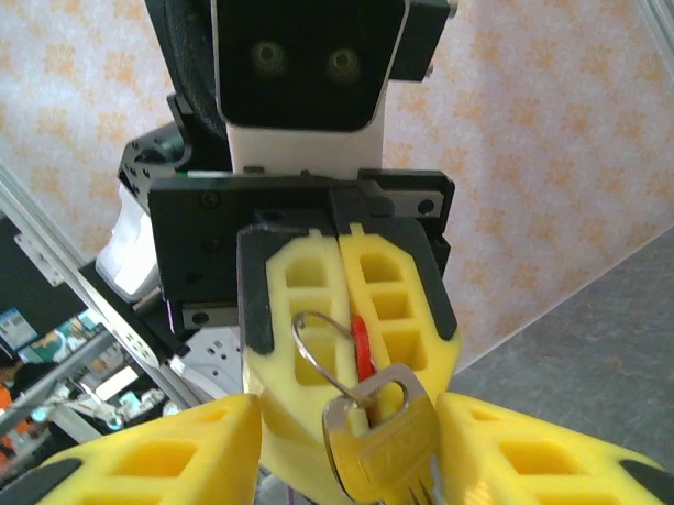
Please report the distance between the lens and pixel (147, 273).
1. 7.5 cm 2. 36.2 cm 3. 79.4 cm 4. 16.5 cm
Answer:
2
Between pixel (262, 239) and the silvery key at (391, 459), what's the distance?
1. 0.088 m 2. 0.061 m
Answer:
2
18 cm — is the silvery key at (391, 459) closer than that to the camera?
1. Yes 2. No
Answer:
1
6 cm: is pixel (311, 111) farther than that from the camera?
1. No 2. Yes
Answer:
2
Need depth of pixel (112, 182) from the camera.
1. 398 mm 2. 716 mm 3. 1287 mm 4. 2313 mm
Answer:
2
